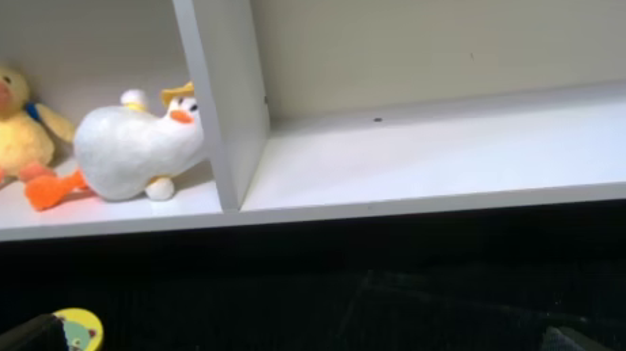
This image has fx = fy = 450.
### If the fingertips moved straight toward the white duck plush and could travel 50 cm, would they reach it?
Yes.

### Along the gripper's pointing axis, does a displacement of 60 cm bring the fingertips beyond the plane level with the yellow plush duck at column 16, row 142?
Yes.

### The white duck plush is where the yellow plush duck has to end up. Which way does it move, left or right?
right

